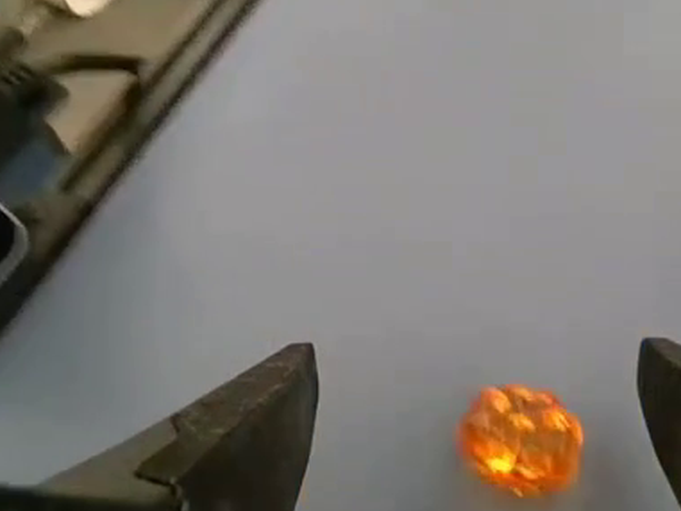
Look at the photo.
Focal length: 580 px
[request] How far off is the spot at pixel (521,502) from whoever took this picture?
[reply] 0.112 metres
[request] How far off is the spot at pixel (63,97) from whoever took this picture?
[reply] 0.187 metres
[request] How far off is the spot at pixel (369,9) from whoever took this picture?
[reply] 0.218 metres
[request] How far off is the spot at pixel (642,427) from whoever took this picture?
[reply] 0.115 metres
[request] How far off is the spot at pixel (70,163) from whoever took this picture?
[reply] 0.190 metres
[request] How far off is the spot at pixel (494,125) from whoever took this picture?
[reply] 0.173 metres
